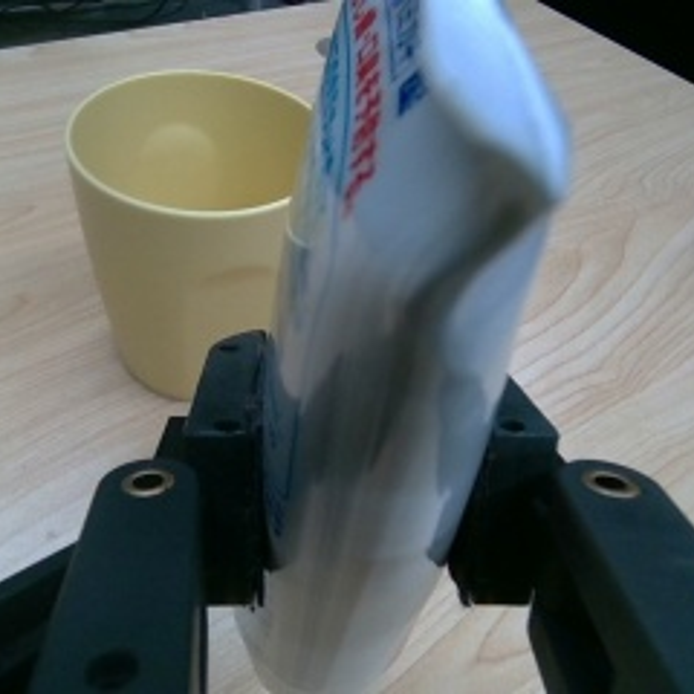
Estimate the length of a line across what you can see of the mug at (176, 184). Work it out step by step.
Actual size ≈ 12.0 cm
Opposite edges: (138, 380), (199, 71)
Size in pixels = √((199 - 138)² + (380 - 71)²) = 315 px
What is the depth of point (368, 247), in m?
0.058
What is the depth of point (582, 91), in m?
0.492
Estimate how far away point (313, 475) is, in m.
0.072
